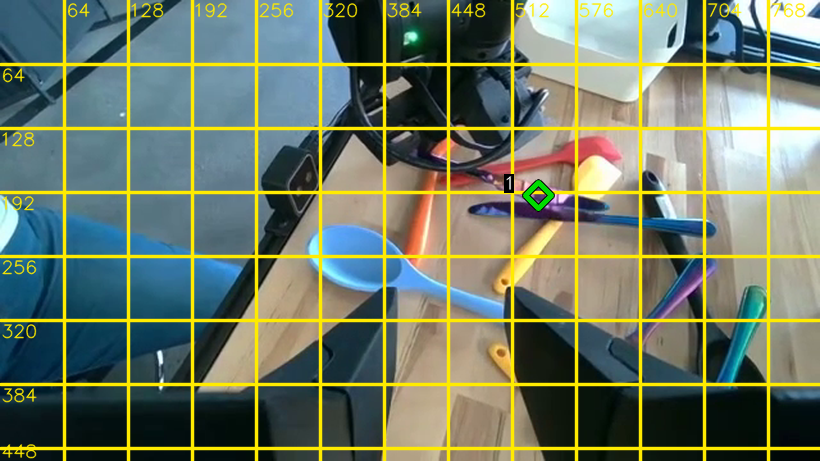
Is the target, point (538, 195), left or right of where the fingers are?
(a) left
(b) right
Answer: b
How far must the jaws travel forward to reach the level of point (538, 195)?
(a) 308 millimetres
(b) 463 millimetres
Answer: a
